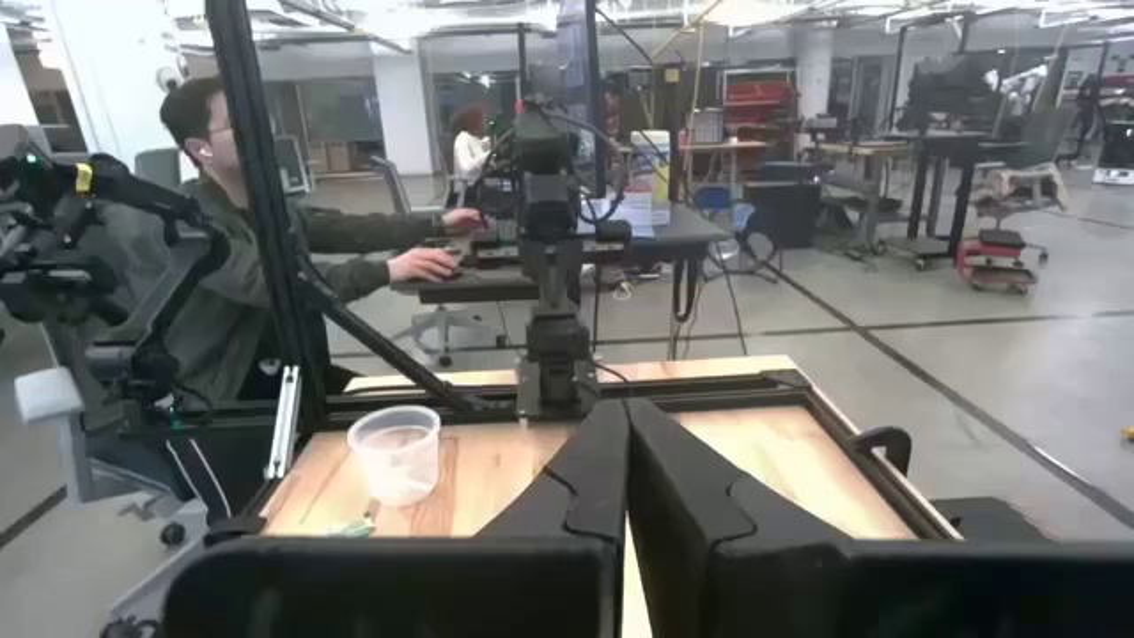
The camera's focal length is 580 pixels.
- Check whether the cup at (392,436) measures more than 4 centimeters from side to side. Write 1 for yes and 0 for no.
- 1
